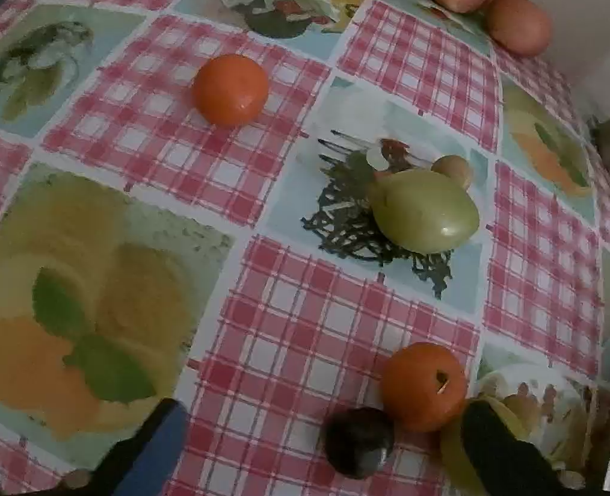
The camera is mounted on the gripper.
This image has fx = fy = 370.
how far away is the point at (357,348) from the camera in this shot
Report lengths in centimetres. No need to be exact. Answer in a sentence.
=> Along the camera's viewing axis, the point at (357,348) is 15 cm out.
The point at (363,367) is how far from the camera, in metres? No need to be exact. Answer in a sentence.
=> The distance from the camera to the point at (363,367) is 0.15 m.
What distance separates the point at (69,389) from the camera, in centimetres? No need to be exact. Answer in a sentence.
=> The distance between the lens and the point at (69,389) is 12 cm.
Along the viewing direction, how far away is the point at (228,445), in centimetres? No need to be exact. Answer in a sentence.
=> The distance between the lens and the point at (228,445) is 12 cm.
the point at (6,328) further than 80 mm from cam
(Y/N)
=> Y.
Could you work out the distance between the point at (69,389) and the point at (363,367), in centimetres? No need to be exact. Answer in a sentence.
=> The vector from the point at (69,389) to the point at (363,367) has a length of 12 cm.
